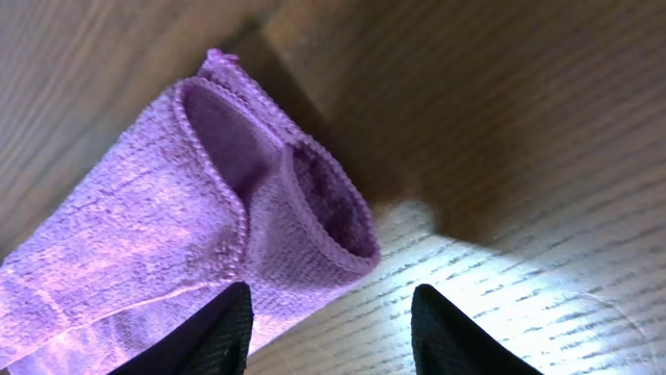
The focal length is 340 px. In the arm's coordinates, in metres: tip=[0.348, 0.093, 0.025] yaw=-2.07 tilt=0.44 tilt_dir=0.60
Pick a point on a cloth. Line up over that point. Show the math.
Cloth: pixel (215, 202)
Going straight down, the gripper lands at: (337, 298)
Error right in the picture ≈ -0.045 m
Error up in the picture ≈ 0.024 m
Picture right, in the arm's axes = (cos(yaw), sin(yaw)) = (cos(-2.07), sin(-2.07)) = (-0.479, -0.878)
Picture up, in the arm's axes = (-sin(yaw), cos(yaw)) = (0.878, -0.479)
Move = error right · picture right + error up · picture up = -0.045 · (-0.479, -0.878) + 0.024 · (0.878, -0.479) = (0.043, 0.028) m
New position = tip + move = (0.348, 0.093) + (0.043, 0.028) = (0.391, 0.121) m
Length of the move = √(0.043² + 0.028²) = 0.051 m
Lined up already (within 0.02 m)? 0.051 ≥ 0.02, so no
